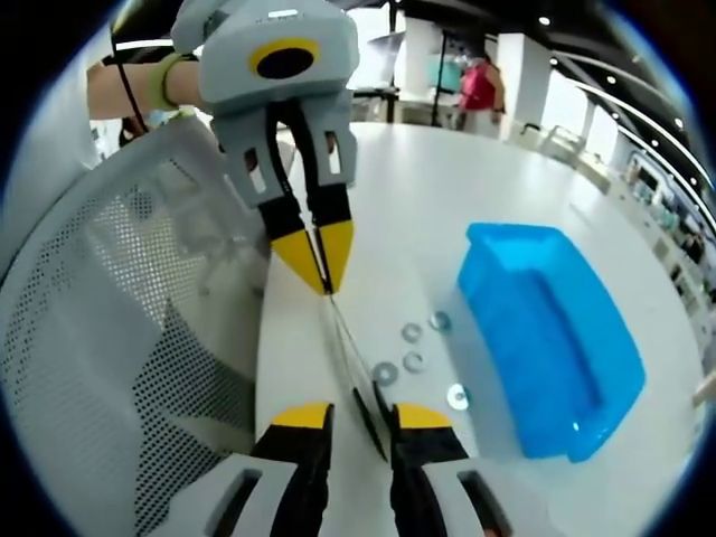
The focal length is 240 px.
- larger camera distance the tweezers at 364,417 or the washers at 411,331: The washers
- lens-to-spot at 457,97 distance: 157.5 cm
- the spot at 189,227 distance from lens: 14.9 cm
